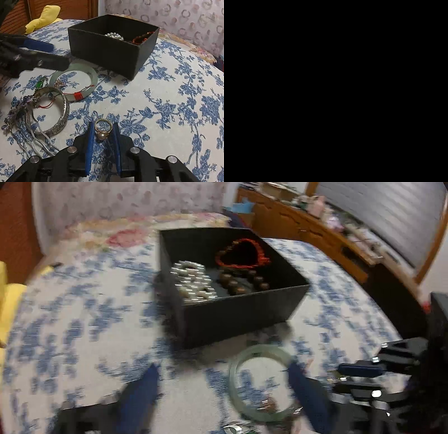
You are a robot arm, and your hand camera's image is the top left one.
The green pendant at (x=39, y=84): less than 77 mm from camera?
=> no
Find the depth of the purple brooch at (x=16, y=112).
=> 4 in
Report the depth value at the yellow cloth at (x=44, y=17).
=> 20 in
